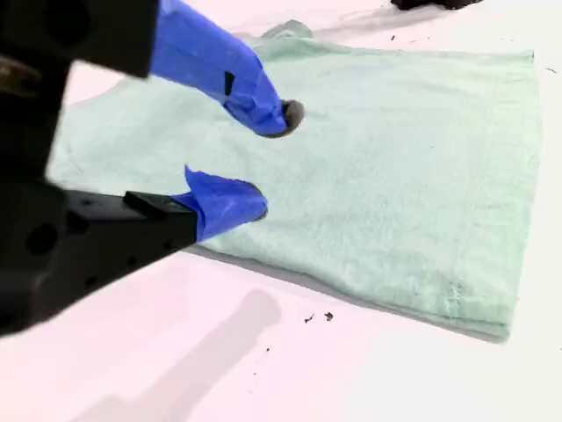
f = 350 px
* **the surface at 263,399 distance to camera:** 16.7 cm
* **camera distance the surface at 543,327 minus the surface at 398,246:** -3.9 cm
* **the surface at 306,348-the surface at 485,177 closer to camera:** The surface at 306,348
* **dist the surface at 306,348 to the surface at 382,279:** 6.0 cm
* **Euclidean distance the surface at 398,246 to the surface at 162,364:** 15.0 cm
